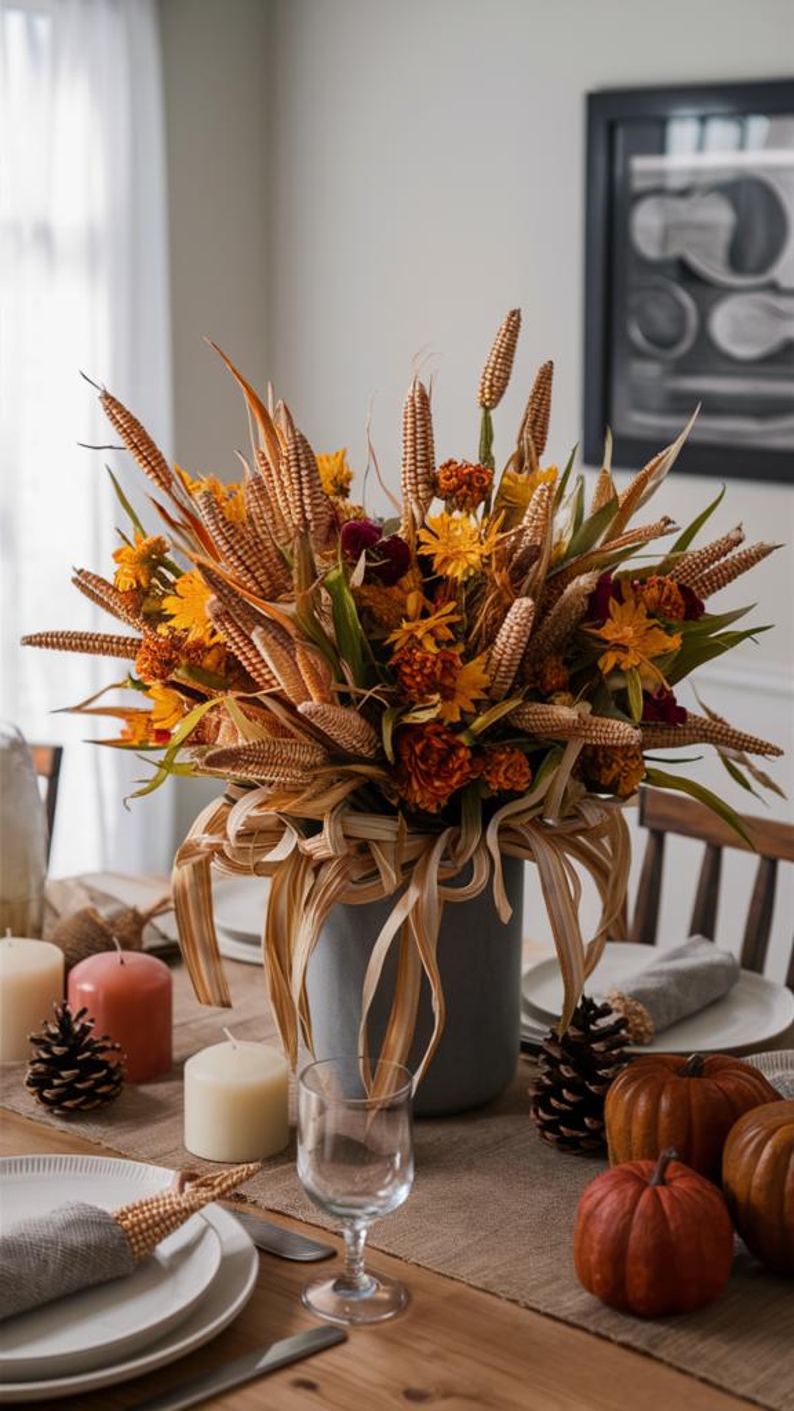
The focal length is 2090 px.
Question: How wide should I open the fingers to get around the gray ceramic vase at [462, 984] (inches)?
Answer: about 5.9 in

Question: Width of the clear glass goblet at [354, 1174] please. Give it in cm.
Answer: about 6.5 cm

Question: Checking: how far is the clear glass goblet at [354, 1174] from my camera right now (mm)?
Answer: about 1200 mm

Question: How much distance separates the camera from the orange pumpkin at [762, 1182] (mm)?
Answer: about 1254 mm

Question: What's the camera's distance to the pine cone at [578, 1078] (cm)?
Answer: about 142.6 cm

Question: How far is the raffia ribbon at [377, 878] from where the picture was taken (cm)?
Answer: about 141.1 cm

